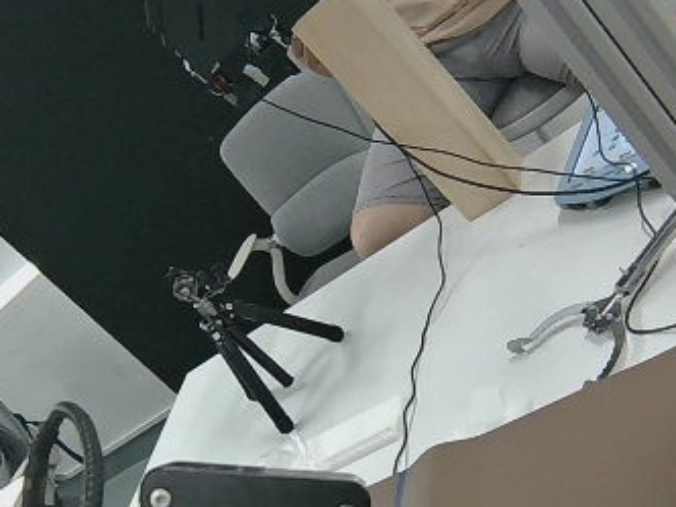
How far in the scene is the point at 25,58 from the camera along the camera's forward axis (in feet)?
9.07

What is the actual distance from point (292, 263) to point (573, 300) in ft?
5.43

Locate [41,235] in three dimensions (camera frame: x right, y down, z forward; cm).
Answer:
(-98.0, -6.0, 310.4)

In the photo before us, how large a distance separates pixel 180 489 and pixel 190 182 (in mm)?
2714

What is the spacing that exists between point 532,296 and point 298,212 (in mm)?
1491

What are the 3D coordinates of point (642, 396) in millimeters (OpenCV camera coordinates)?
(244, 115, 758)

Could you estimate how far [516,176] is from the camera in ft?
4.63

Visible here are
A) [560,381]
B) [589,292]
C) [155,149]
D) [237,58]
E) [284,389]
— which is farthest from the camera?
[155,149]

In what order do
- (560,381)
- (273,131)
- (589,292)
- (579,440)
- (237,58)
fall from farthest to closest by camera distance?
(273,131) > (237,58) > (589,292) > (560,381) > (579,440)

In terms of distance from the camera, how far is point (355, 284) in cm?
159.4

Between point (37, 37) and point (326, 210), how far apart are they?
974 millimetres

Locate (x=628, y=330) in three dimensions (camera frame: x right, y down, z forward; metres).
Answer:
(0.306, 0.082, 1.001)

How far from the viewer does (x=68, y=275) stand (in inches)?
125.50

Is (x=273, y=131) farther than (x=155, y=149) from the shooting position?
No

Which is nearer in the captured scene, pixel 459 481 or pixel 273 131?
pixel 459 481

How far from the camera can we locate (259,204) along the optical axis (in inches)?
105.45

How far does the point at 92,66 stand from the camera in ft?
9.01

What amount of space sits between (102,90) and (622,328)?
2108 millimetres

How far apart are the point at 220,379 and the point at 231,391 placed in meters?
0.09

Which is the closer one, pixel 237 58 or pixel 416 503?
pixel 416 503

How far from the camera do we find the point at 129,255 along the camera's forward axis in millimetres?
3096

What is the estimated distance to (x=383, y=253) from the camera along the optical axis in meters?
1.60

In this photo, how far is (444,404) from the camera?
3.759 feet
